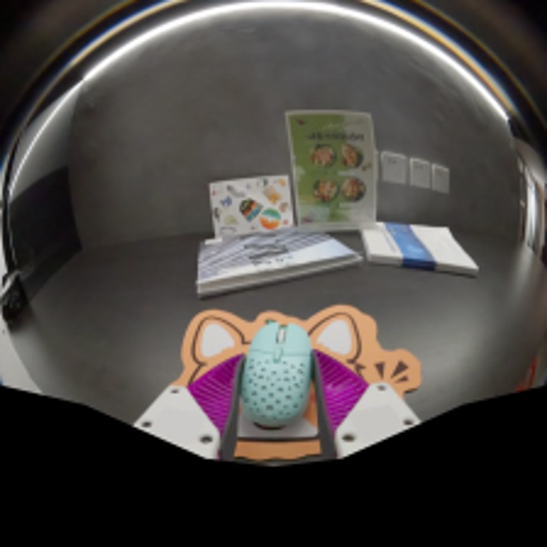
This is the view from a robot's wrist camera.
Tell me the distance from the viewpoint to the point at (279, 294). 32.3 cm
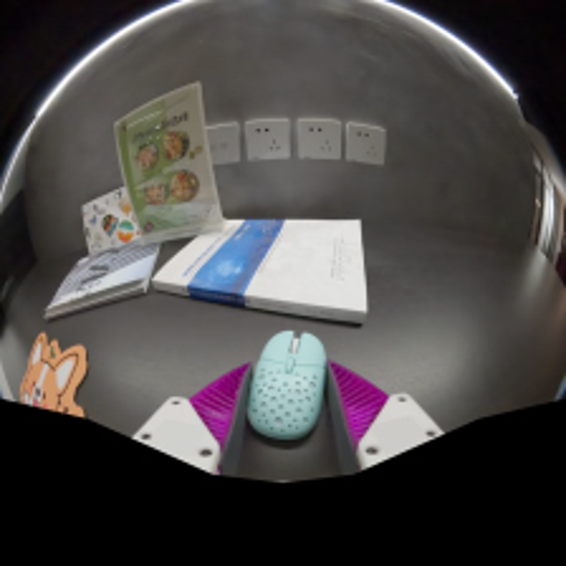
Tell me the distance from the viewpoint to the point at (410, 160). 38.4 cm
